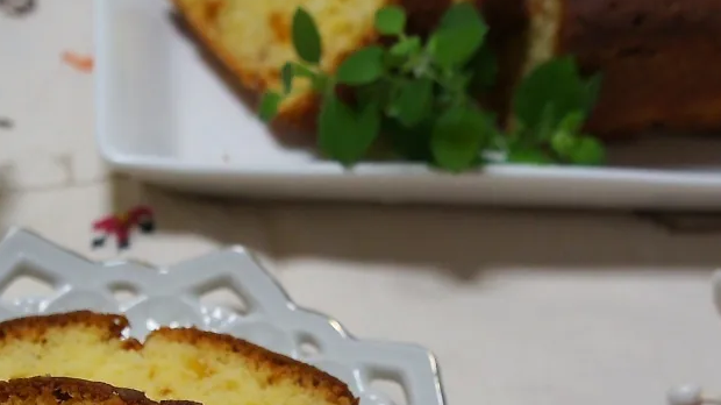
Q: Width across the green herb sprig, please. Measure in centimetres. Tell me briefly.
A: Something like 3.8 centimetres.
